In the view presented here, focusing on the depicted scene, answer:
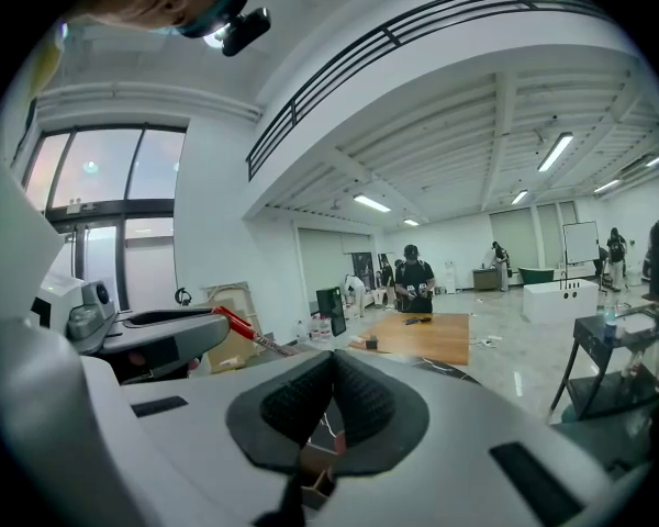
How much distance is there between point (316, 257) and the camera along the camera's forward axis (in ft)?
13.983

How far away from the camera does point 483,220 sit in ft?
13.096

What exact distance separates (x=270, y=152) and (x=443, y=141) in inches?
94.95

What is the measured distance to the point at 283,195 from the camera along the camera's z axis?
2907 mm

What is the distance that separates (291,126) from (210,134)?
6.541 ft

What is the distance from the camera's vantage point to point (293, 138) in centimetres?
168.3

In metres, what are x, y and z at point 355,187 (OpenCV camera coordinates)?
(0.473, -1.421, 2.918)

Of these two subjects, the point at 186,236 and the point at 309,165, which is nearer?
the point at 309,165

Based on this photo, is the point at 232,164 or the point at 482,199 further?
the point at 482,199

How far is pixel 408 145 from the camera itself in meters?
1.789

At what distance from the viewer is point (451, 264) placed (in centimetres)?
474.5

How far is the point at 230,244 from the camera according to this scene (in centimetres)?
266.8

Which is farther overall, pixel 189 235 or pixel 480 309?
pixel 480 309

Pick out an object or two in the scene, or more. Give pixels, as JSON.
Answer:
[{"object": "pen", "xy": [244, 327]}]

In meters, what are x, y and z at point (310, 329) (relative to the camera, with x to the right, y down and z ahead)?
(-0.427, 1.460, 3.479)

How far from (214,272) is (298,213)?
7.215ft

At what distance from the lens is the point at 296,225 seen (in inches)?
145.94

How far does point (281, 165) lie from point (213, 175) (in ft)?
5.453
